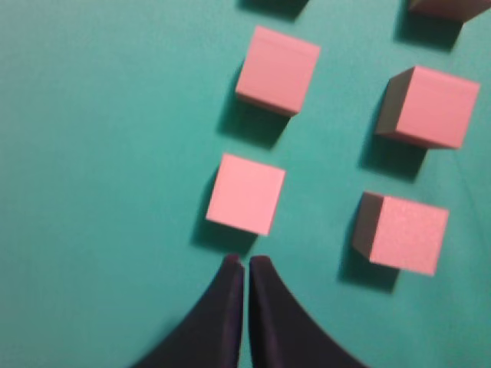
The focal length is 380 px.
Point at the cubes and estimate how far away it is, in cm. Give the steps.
Location: (245, 194)
Edge pixels: (236, 228), (254, 162)
Span in pixels = √((254 - 236)² + (228 - 162)²) = 68 px
True span ≈ 3.1 cm
Depth = focal length · true span / span in pixels = 380 · 3.1 / 68 = 17.3 cm
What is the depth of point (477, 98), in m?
0.193
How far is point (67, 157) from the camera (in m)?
0.198
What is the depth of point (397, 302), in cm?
20.4
